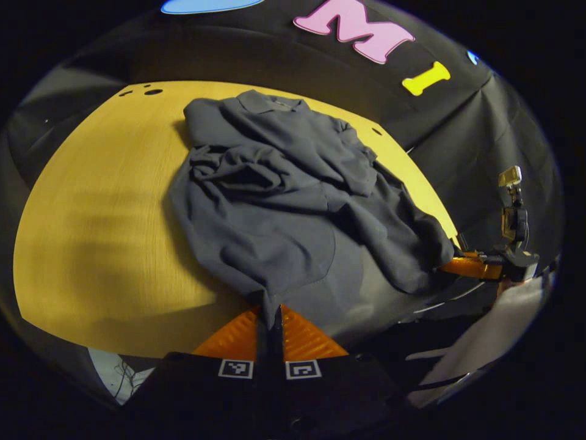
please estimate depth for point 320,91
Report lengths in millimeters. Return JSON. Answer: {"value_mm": 586}
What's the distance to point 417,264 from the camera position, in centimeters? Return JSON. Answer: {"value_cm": 24.8}
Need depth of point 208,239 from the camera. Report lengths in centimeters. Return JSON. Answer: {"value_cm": 16.8}
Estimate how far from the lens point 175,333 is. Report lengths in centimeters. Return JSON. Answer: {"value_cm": 11.7}
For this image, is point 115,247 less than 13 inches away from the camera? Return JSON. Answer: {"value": true}
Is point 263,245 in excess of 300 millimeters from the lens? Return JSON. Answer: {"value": false}
